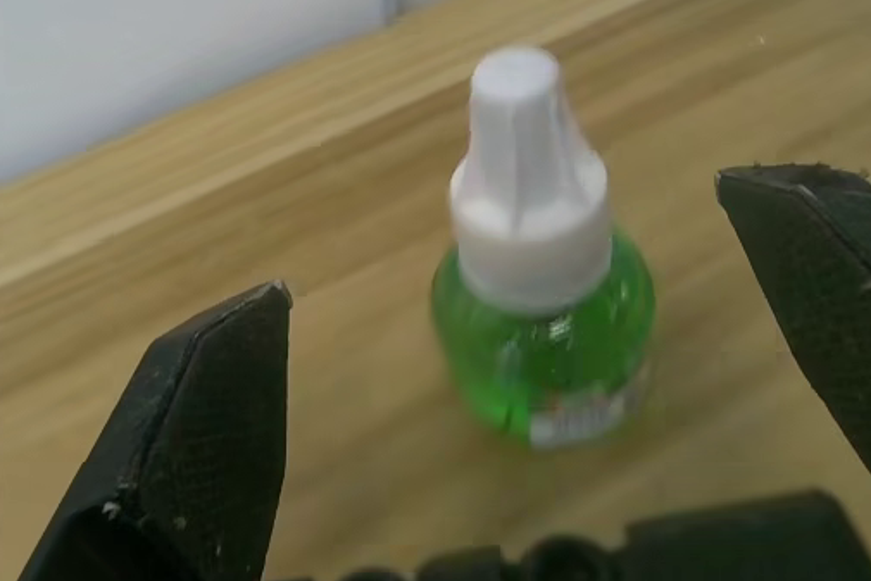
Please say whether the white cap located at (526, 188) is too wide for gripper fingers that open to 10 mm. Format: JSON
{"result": true}
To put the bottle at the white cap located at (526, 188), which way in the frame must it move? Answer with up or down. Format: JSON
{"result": "up"}
